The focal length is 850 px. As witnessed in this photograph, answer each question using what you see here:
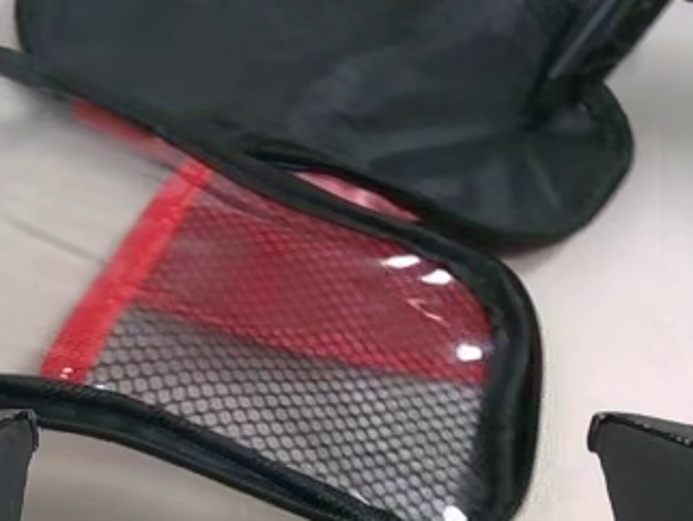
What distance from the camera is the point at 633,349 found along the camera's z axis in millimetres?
273

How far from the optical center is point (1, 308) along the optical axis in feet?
0.800

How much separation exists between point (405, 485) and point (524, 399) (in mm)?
47

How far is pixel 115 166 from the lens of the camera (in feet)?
0.951

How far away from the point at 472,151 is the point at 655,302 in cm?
8.3

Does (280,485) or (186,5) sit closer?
(280,485)

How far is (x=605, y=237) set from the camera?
0.311 m

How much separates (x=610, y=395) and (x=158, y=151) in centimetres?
16.6

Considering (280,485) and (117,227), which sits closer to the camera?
(280,485)

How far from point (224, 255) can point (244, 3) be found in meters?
0.141

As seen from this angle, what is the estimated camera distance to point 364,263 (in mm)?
268

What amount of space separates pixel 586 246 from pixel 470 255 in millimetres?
53

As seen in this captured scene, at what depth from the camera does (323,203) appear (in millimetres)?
280

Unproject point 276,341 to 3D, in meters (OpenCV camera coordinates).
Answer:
(-0.020, 0.023, 0.238)

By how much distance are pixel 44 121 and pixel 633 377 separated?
0.710ft

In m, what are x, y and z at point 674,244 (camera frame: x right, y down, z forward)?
(0.114, -0.005, 0.314)

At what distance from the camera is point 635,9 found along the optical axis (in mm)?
322

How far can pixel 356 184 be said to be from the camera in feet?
0.956

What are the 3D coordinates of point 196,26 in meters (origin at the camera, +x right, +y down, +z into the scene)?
(-0.060, -0.092, 0.347)

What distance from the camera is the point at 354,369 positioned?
9.24 inches
